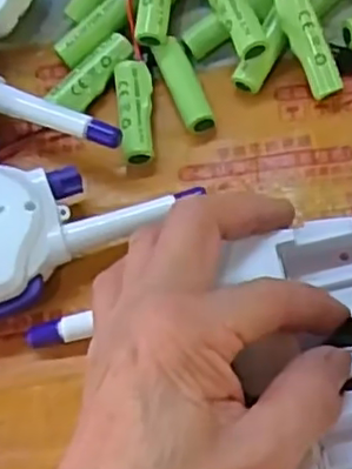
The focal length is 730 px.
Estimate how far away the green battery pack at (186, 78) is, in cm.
33.9
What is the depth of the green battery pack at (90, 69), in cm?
34.1
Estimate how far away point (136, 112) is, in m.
0.33
